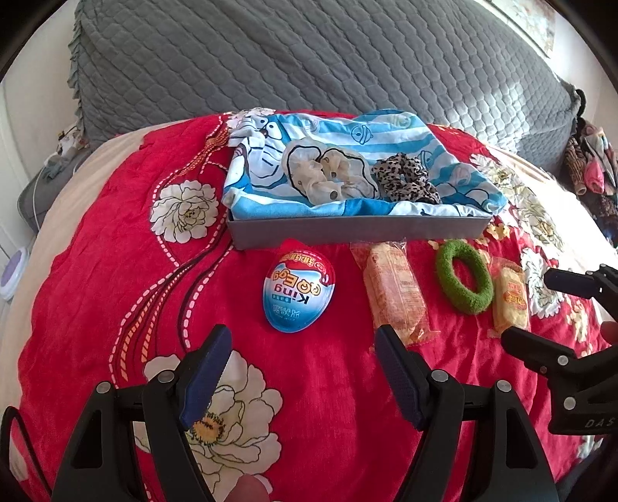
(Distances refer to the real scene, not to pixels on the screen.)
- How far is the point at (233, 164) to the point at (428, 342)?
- 25.2 centimetres
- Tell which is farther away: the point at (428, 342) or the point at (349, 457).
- the point at (428, 342)
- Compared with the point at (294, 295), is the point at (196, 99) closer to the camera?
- nope
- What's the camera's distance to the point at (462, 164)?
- 25.4 centimetres
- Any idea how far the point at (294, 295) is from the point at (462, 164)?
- 28.7 centimetres
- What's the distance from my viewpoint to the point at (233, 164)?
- 23.0 centimetres
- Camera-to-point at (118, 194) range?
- 23.3 centimetres
